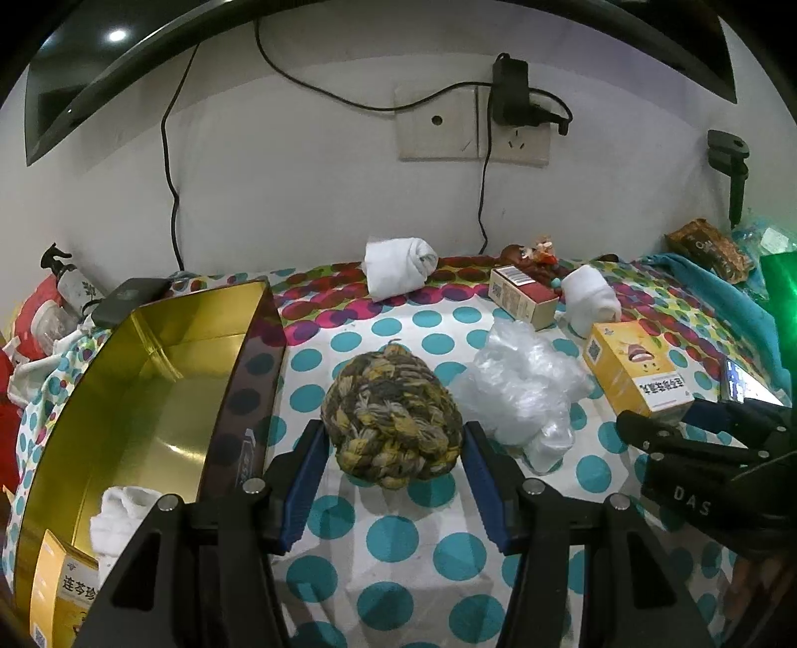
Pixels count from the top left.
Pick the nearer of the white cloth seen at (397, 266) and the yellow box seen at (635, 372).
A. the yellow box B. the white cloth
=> A
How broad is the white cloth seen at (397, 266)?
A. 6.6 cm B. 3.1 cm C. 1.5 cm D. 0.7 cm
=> A
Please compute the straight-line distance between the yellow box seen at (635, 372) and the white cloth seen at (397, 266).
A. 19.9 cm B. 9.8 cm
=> A
